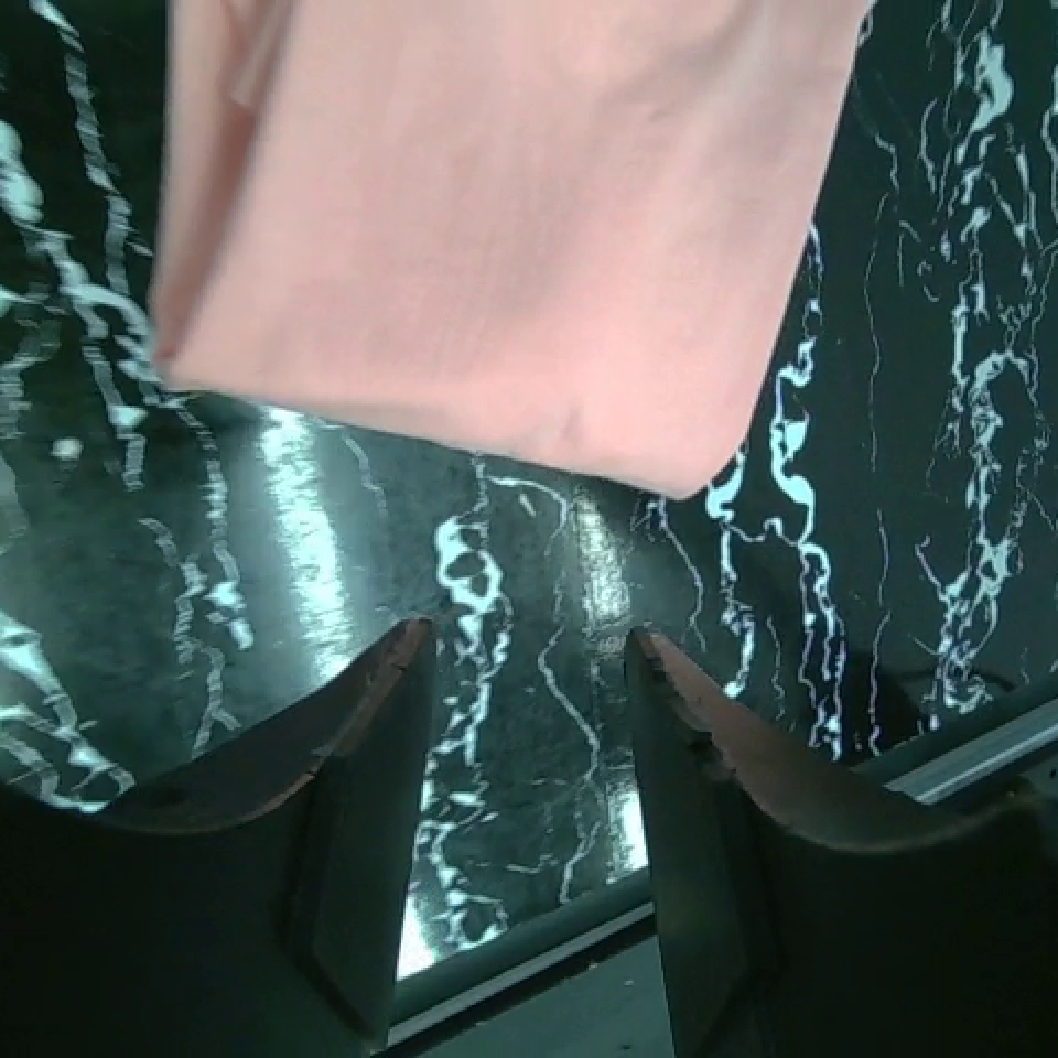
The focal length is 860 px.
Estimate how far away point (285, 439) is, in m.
0.303
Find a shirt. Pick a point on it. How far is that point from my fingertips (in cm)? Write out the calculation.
Where the fingertips would meet: pixel (530, 649), depth ≈ 14.9 cm
Shirt: pixel (494, 219), depth ≈ 27.7 cm
Forward = object depth − fingertip depth = 27.7 − 14.9 = 12.8 cm
Right of the fingertips ≈ -1.3 cm
Down from the fingertips ≈ -12.2 cm
Distance = √(forward² + right² + down²) = √(12.8² + (-1.3)² + (-12.2)²) = 17.7 cm
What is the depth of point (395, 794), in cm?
11.3
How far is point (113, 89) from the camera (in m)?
0.256
